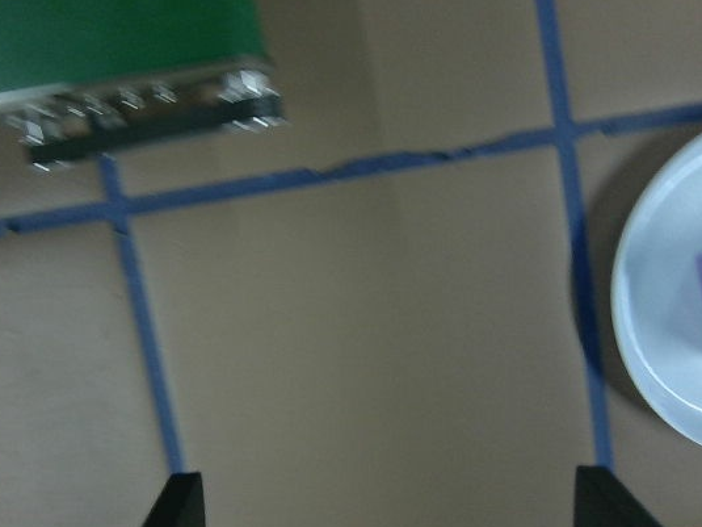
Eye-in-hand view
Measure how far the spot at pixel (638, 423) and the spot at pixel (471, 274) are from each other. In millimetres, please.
137 mm

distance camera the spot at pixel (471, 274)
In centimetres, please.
34.7 cm

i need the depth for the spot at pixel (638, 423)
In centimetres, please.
36.4 cm

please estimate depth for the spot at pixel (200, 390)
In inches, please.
13.8 in

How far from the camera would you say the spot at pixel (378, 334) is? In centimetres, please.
35.0 cm

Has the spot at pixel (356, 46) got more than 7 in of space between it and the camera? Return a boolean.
true

